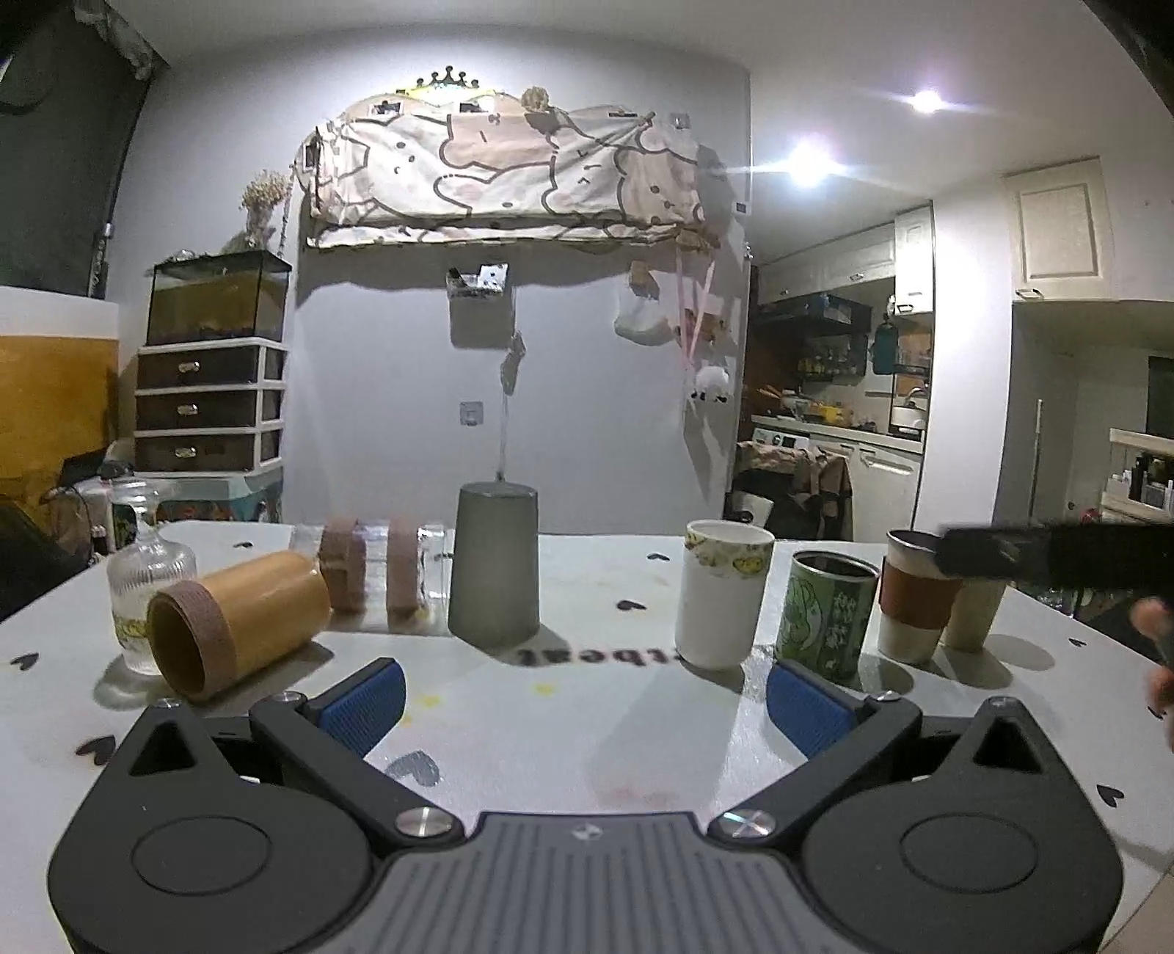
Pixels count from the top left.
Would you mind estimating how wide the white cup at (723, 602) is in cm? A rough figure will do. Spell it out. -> Six centimetres.
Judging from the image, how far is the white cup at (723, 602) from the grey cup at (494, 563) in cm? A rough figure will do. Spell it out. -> Sixteen centimetres.
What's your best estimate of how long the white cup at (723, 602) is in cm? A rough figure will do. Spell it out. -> Eleven centimetres.
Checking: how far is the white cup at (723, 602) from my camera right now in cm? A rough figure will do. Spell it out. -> Thirty-six centimetres.
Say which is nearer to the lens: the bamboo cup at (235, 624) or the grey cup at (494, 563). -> The bamboo cup.
